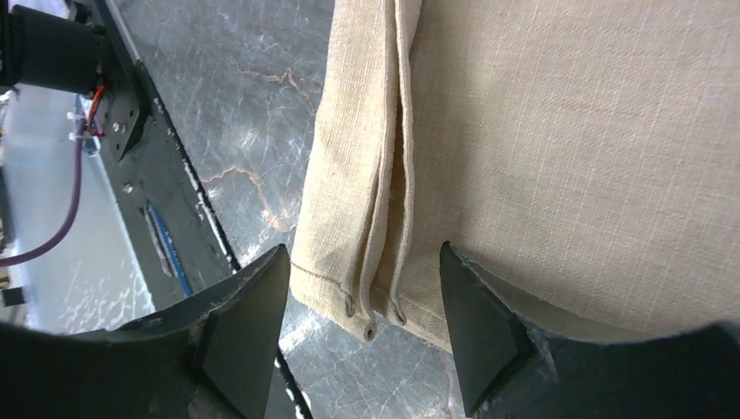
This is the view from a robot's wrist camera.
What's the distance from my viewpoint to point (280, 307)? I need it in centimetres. 13.3 centimetres
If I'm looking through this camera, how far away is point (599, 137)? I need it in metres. 0.123 metres
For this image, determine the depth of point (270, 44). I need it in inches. 8.7 inches
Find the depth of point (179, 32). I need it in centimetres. 28.4 centimetres
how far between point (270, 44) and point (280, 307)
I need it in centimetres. 16.0 centimetres
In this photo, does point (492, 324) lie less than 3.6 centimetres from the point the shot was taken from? Nope
